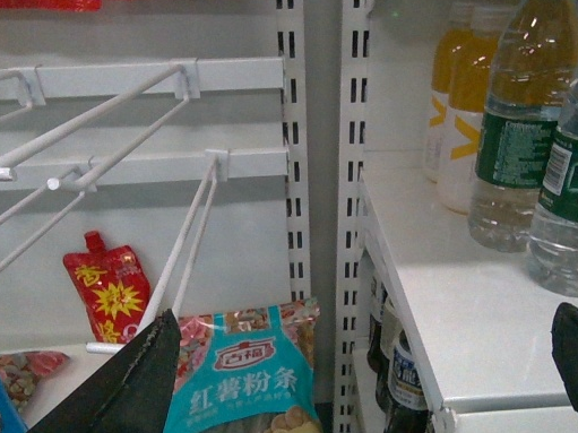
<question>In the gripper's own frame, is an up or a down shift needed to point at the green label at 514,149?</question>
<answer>down</answer>
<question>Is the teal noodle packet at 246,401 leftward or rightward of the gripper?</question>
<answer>left</answer>
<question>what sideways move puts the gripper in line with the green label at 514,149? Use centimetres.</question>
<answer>right by 13.6</answer>
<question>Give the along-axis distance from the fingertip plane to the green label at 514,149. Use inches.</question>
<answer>9.7</answer>
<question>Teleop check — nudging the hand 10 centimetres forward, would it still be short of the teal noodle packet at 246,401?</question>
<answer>yes</answer>
